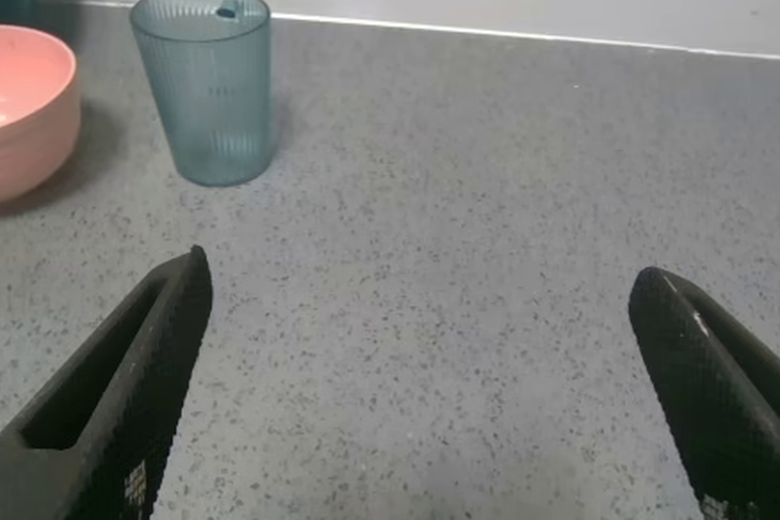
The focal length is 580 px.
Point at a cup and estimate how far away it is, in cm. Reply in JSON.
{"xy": [200, 24], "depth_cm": 39.3}
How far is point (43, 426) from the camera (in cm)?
8.1
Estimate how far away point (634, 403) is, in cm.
31.0
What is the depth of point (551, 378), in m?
0.318
